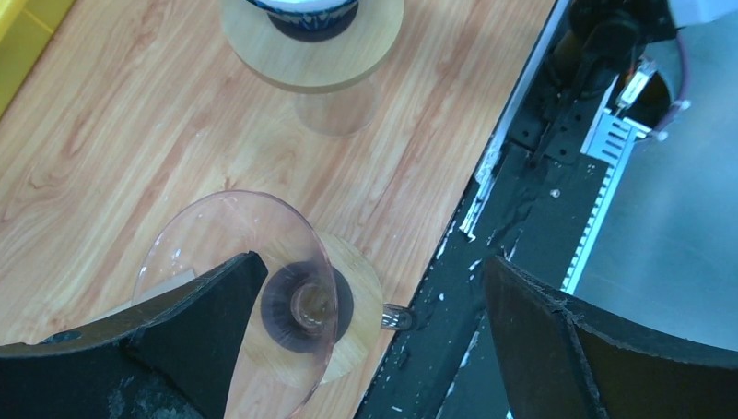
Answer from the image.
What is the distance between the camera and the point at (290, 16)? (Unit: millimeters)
Approx. 209mm

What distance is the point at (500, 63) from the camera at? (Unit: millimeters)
Approx. 414mm

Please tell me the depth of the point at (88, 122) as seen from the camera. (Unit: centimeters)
Approx. 39.3cm

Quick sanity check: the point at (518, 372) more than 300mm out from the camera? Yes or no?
No

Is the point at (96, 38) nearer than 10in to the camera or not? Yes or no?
No

